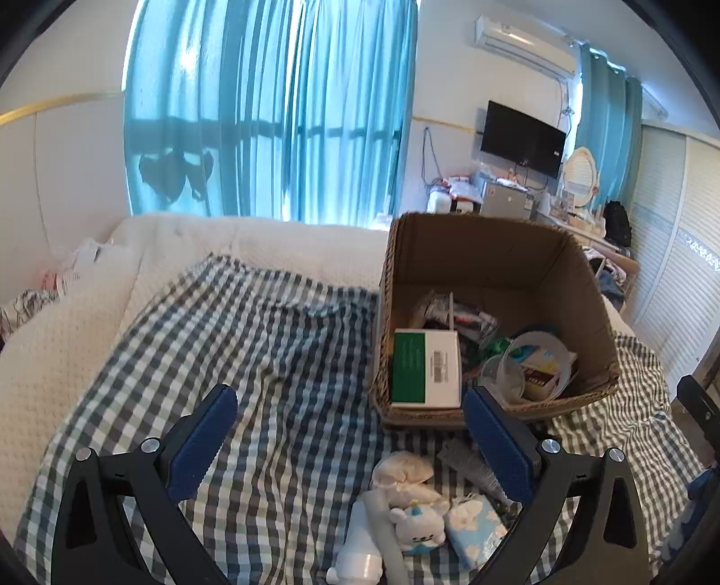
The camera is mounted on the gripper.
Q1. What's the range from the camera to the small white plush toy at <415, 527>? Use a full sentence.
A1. The small white plush toy at <415, 527> has a depth from the camera of 17.5 centimetres.

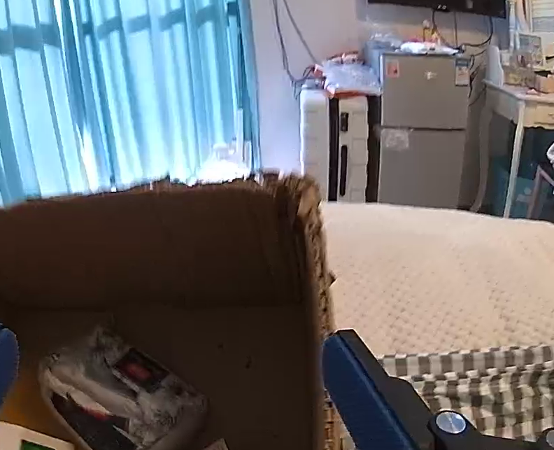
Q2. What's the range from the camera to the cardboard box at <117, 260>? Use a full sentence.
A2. The cardboard box at <117, 260> has a depth from the camera of 27.3 centimetres.

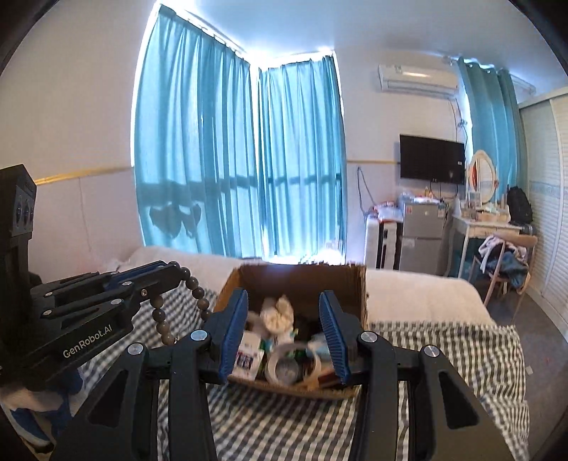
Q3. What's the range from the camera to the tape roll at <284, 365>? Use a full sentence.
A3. The tape roll at <284, 365> has a depth from the camera of 33.1 centimetres.

